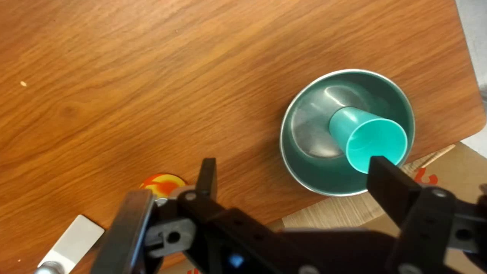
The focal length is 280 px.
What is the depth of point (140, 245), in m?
0.087
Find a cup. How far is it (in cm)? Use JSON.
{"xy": [367, 135], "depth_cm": 27.7}
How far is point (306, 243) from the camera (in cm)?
8.8
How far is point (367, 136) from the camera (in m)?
0.277
